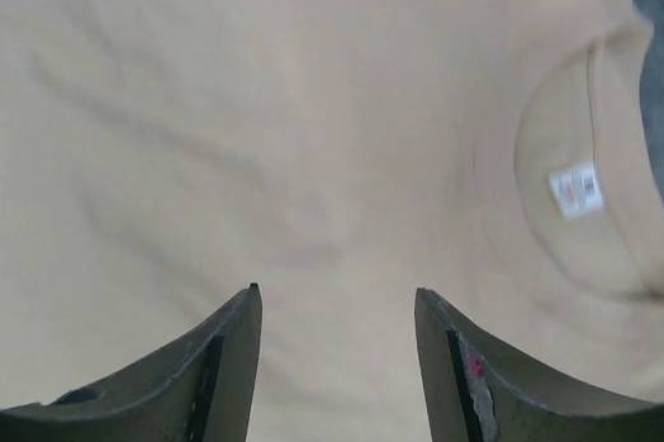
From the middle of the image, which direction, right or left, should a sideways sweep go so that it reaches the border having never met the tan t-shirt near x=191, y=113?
right
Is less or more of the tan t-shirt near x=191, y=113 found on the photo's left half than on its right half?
more
